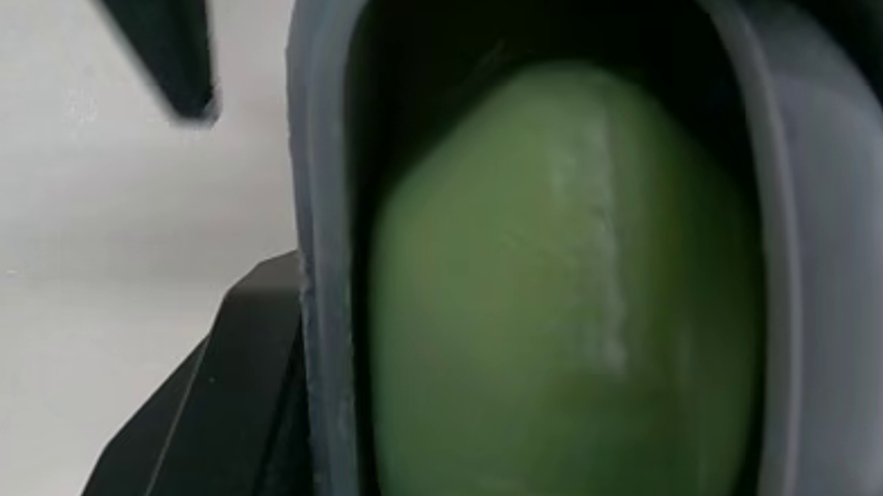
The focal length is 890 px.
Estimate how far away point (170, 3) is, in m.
0.071
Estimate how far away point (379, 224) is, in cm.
6.2
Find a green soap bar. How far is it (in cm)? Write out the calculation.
Pixel: (564, 361)
Edges: (372, 381), (757, 381)
Span in the image = 757 - 372 = 385 px
True span ≈ 2.5 cm
Distance from the camera = focal length × true span / span in the image = 890 × 2.5 / 385 = 5.8 cm
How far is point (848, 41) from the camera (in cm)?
6.6
